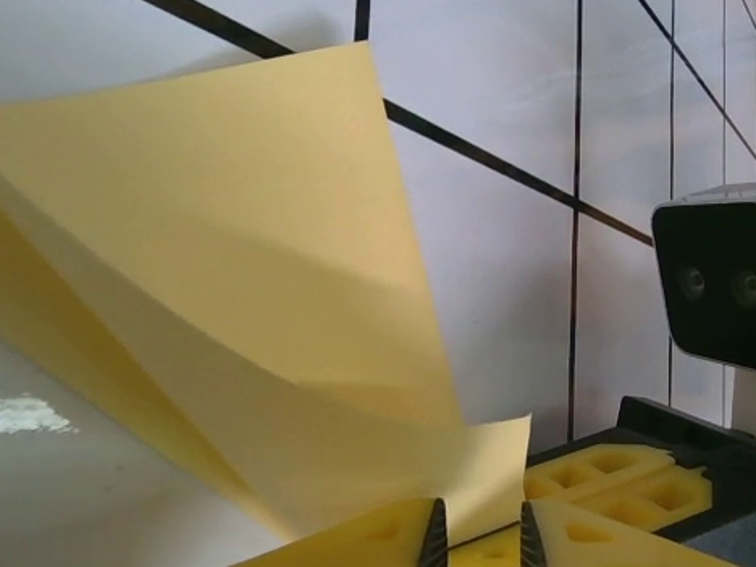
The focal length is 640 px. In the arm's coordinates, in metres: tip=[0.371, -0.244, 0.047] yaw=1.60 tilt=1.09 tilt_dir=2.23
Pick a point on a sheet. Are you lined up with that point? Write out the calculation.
Sheet: pixel (285, 277)
Where the gripper would land if lowered vertically: (311, 497)
Gap right in the picture ≈ -0.007 m
Gap up in the picture ≈ 0.038 m
Picture right, in the arm's axes = (cos(yaw), sin(yaw)) = (cos(1.60), sin(1.60)) = (-0.029, 1.000)
Picture up, in the arm's axes = (-sin(yaw), cos(yaw)) = (-1.000, -0.029)
Move = gap right × picture right + gap up × picture up = -0.007 × (-0.029, 1.000) + 0.038 × (-1.000, -0.029) = (-0.038, -0.008) m
New position = tip + move = (0.371, -0.244) + (-0.038, -0.008) = (0.333, -0.252) m
Distance to move = √((-0.038)² + (-0.008)²) = 0.039 m
Lined up (within 0.02 m)? 0.039 ≥ 0.02, so no
